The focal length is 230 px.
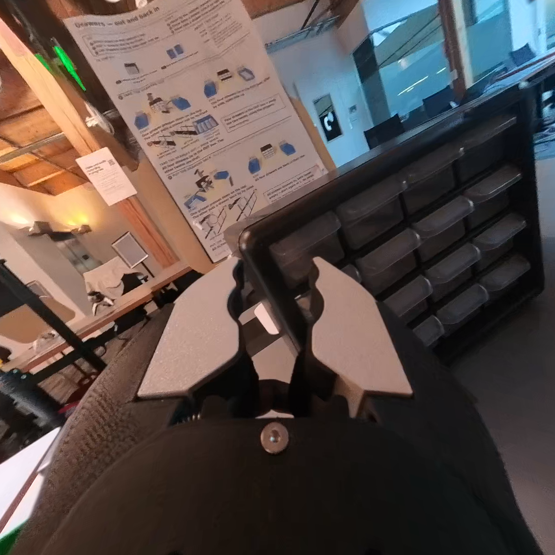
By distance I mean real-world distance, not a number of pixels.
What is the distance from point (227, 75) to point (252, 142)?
124 mm

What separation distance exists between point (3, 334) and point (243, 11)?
1995mm

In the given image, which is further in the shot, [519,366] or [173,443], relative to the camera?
[519,366]

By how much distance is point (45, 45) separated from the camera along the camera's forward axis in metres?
2.27

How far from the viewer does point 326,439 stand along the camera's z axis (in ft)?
0.16

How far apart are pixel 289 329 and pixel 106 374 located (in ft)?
0.38

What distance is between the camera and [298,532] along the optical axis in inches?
1.49

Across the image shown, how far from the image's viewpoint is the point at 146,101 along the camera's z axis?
39.6 cm

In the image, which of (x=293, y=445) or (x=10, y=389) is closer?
(x=293, y=445)

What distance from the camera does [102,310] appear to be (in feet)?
5.91

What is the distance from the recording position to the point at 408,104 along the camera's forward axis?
458.5cm

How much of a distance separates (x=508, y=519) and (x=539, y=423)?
20.8 centimetres

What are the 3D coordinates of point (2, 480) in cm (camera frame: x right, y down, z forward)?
(-49.4, 36.5, 41.9)

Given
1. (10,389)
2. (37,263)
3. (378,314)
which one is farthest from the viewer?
(37,263)

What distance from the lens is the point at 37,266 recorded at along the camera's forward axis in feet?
11.97

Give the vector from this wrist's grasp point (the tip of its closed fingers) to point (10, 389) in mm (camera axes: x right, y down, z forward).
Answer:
(-561, 246, 347)

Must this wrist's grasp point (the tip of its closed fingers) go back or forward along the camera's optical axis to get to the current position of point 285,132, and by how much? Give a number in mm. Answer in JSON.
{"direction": "forward", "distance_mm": 299}

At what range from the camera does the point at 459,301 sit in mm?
228

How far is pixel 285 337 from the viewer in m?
0.19

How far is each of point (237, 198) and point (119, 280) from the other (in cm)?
328.8

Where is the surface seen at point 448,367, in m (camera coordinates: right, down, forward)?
(0.173, 0.091, 0.236)

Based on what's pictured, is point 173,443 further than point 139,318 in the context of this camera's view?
No

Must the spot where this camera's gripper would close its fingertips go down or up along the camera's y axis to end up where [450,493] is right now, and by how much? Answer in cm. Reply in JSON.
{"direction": "down", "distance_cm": 4.9}

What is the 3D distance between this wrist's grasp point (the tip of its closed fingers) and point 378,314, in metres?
0.07

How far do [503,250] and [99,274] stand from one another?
144.97 inches

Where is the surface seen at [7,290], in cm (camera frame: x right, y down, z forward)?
(-146.5, 7.3, 126.4)

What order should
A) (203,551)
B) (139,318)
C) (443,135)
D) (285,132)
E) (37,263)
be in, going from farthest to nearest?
(37,263), (139,318), (285,132), (443,135), (203,551)
